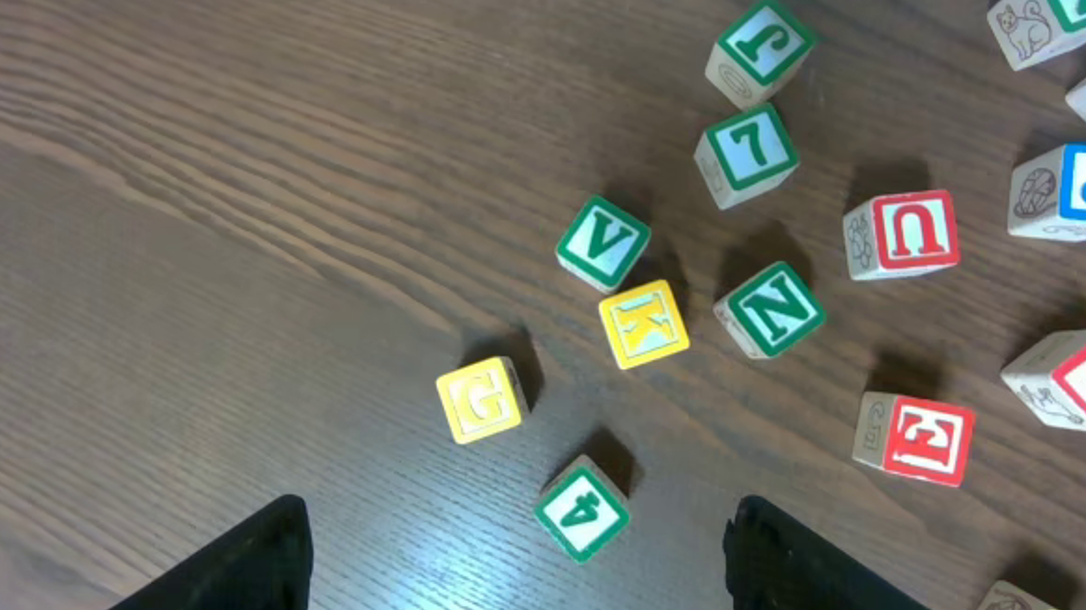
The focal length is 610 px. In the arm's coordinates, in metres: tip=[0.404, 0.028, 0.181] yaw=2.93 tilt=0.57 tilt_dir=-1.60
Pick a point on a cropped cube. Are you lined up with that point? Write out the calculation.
Cropped cube: pixel (747, 159)
Going straight down, the gripper lands at: (558, 433)
Offset right in the image ≈ 0.079 m
Offset up in the image ≈ 0.115 m
Image right, in the arm's axes = (cos(yaw), sin(yaw)) = (cos(2.93), sin(2.93)) = (-0.978, 0.210)
Image up, in the arm's axes = (-sin(yaw), cos(yaw)) = (-0.210, -0.978)
Move = offset right · image right + offset up · image up = 0.079 · (-0.978, 0.210) + 0.115 · (-0.210, -0.978) = (-0.101, -0.096) m
Goal = tip + move = (0.404, 0.028) + (-0.101, -0.096) = (0.303, -0.068) m
Length of the move = √((-0.101)² + (-0.096)²) = 0.139 m
Lined up (within 0.02 m)? 0.139 ≥ 0.02, so no
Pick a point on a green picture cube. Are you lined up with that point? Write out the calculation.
Green picture cube: pixel (607, 239)
Going straight down, the gripper lands at: (558, 433)
Offset right in the image ≈ 0.021 m
Offset up in the image ≈ 0.083 m
Image right, in the arm's axes = (cos(yaw), sin(yaw)) = (cos(2.93), sin(2.93)) = (-0.978, 0.210)
Image up, in the arm's axes = (-sin(yaw), cos(yaw)) = (-0.210, -0.978)
Move = offset right · image right + offset up · image up = 0.021 · (-0.978, 0.210) + 0.083 · (-0.210, -0.978) = (-0.038, -0.077) m
Goal = tip + move = (0.404, 0.028) + (-0.038, -0.077) = (0.366, -0.049) m
Length of the move = √((-0.038)² + (-0.077)²) = 0.086 m
Lined up (within 0.02 m)? 0.086 ≥ 0.02, so no
